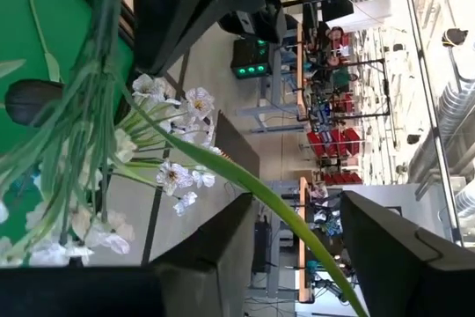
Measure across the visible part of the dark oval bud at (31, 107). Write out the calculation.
Actual size: about 3.0 cm
Edges: (29, 125), (36, 79)
Size in the image = sqrt((36 - 29)^2 + (125 - 79)^2) = 47 px
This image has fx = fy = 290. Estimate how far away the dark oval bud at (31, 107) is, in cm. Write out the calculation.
Depth = focal length * actual size / size in the image = 290 * 3.0 / 47 = 18.5 cm
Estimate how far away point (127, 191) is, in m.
1.72
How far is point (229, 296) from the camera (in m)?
0.07
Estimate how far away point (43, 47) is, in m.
0.48
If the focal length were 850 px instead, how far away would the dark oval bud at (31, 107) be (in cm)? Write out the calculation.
Depth = focal length * actual size / size in the image = 850 * 3.0 / 47 = 54.3 cm
